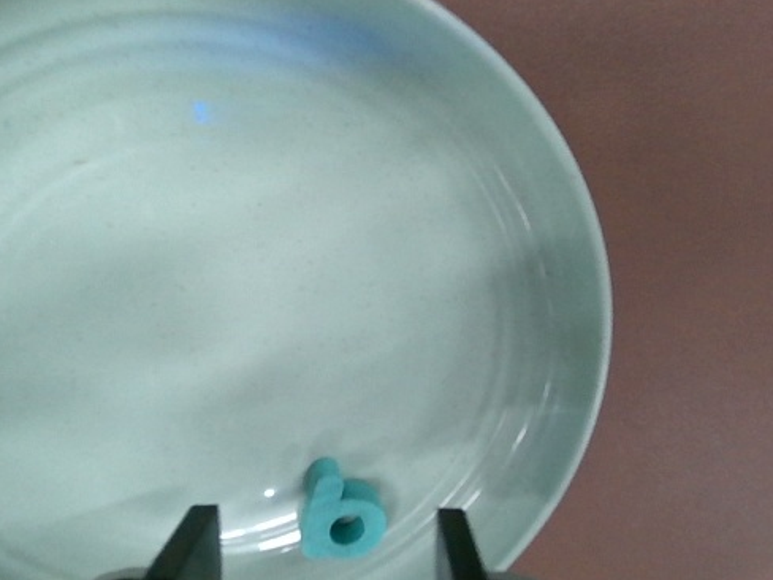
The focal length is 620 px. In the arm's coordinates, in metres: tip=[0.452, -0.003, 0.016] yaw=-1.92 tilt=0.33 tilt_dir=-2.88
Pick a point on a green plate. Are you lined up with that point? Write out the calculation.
Green plate: pixel (176, 249)
Going straight down, the gripper lands at: (325, 511)
Error right in the image ≈ -0.032 m
Error up in the image ≈ 0.078 m
Image right, in the arm's axes = (cos(yaw), sin(yaw)) = (cos(-1.92), sin(-1.92)) = (-0.342, -0.940)
Image up, in the arm's axes = (-sin(yaw), cos(yaw)) = (0.940, -0.342)
Move = error right × image right + error up × image up = -0.032 × (-0.342, -0.940) + 0.078 × (0.940, -0.342) = (0.084, 0.003) m
Goal = tip + move = (0.452, -0.003) + (0.084, 0.003) = (0.536, 0.000) m
Length of the move = √(0.084² + 0.003²) = 0.084 m
Lined up (within 0.02 m)? 0.084 ≥ 0.02, so no
